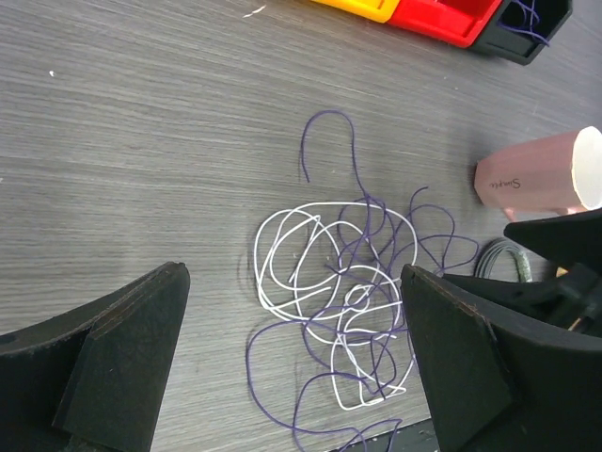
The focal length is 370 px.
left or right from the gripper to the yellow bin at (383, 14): Right
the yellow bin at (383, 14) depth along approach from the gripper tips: 11 inches
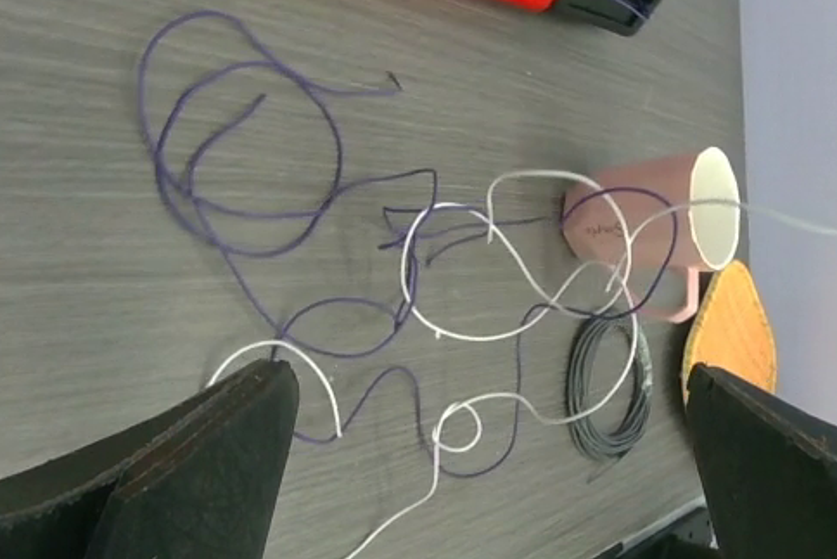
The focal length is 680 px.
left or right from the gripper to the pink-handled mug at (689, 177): Right
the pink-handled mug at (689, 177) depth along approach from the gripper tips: 10 inches
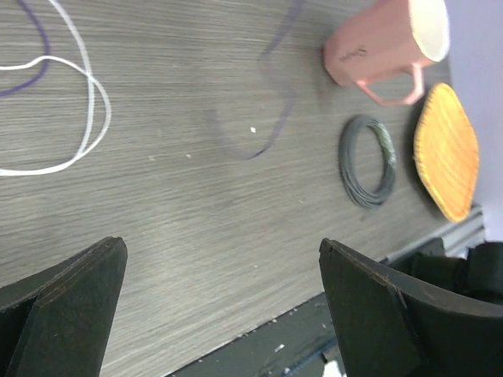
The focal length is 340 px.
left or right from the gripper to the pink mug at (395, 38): Right
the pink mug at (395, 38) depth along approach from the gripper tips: 10 inches
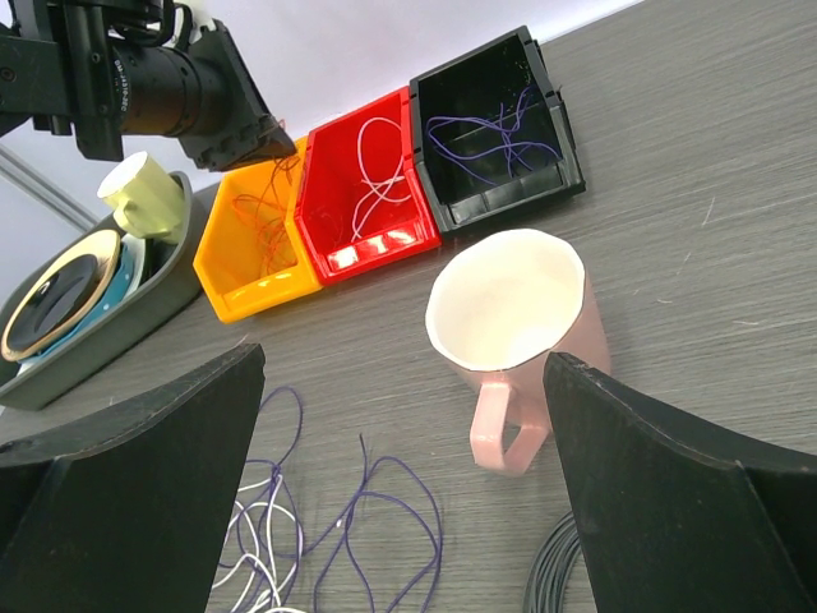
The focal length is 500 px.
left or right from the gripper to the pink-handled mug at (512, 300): Right
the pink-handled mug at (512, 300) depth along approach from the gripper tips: 4 inches
